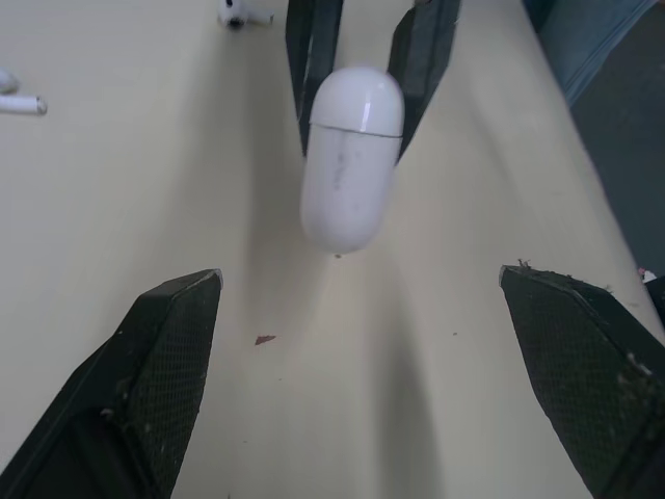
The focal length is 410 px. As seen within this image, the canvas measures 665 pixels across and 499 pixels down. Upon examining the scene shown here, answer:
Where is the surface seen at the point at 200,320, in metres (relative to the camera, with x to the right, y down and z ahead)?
(-0.028, 0.015, 0.086)

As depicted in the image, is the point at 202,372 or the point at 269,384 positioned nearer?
the point at 202,372

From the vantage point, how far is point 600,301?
7.1cm

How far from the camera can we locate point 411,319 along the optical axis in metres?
0.154

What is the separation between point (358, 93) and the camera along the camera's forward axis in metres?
0.087

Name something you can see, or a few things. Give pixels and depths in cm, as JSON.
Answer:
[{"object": "case", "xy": [351, 155], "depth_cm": 8.6}]

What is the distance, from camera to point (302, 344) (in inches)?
5.67

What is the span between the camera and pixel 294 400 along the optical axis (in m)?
0.133

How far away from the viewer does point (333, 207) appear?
0.089m

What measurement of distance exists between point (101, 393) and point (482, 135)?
0.213 meters

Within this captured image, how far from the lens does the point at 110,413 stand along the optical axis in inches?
2.23

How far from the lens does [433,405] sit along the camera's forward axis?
0.137 meters

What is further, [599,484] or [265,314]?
[265,314]

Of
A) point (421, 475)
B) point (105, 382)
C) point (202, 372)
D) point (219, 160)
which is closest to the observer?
point (105, 382)

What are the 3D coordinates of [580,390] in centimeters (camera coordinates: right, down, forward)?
(4.3, 2.5, 7.0)

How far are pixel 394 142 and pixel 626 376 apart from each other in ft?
0.202

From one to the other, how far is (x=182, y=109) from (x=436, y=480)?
19.1 centimetres
